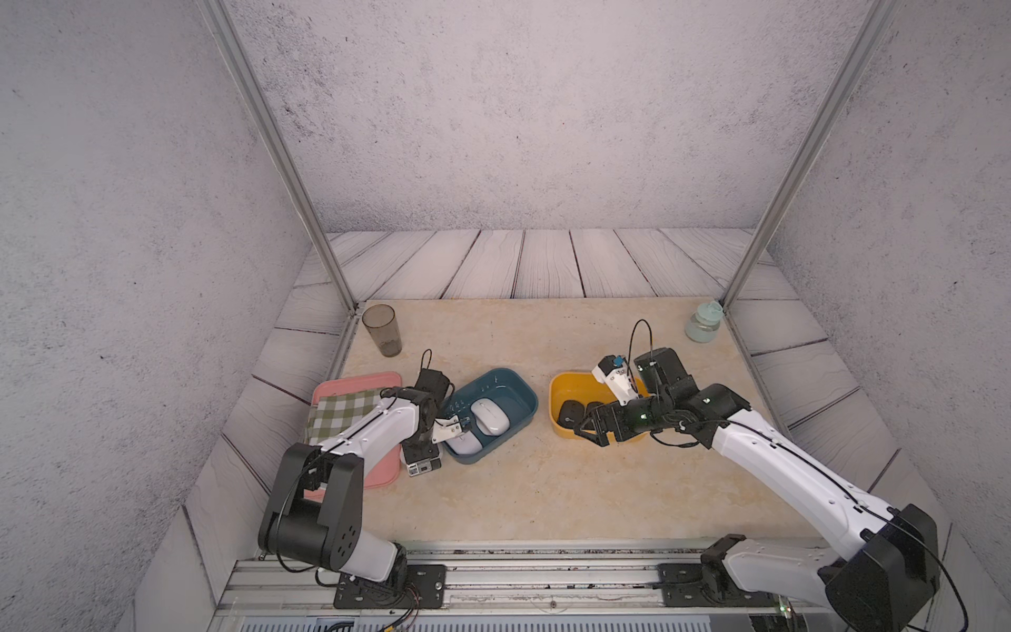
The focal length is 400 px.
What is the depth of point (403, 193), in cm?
100.5
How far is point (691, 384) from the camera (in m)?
0.614
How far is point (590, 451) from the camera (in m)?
0.928
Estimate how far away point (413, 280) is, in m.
1.218
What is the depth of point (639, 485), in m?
0.878
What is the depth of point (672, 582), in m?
0.729
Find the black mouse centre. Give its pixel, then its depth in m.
(571, 413), 0.960 m
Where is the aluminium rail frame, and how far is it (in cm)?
(559, 588), 75.5 cm
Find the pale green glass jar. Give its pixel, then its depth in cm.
(701, 327), 109.1 cm
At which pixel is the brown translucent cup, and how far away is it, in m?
(379, 320), 1.025 m
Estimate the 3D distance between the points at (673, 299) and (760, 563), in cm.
82.5
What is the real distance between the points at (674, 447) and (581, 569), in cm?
33.0
